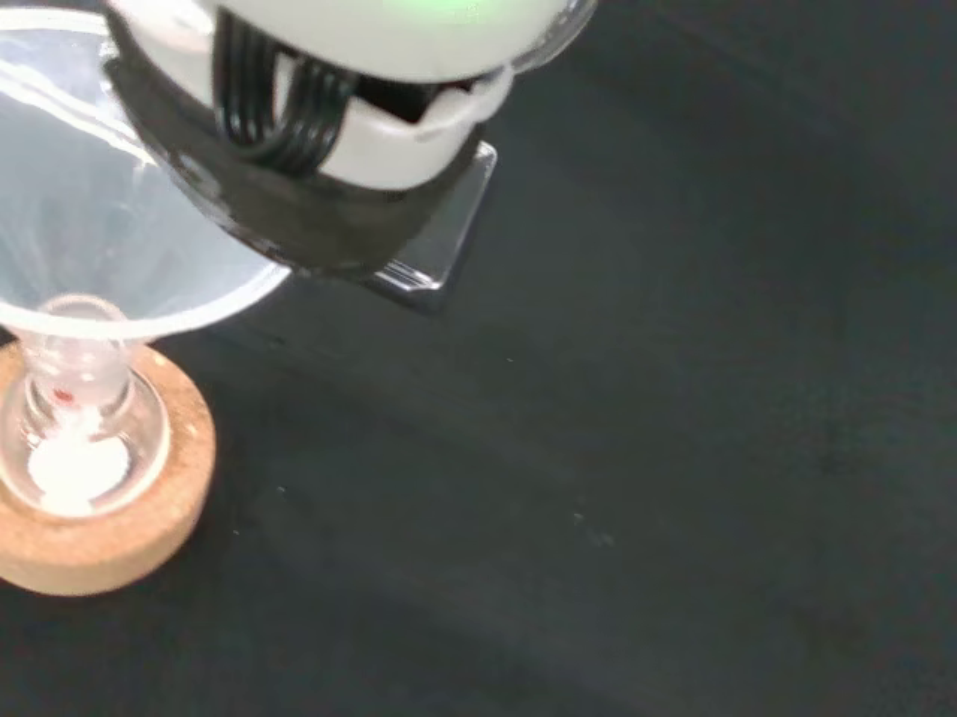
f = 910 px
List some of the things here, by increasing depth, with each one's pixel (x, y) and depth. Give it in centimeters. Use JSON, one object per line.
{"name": "clear plastic funnel", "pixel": [102, 256], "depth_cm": 22.9}
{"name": "round cork stand", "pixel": [39, 553], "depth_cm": 27.0}

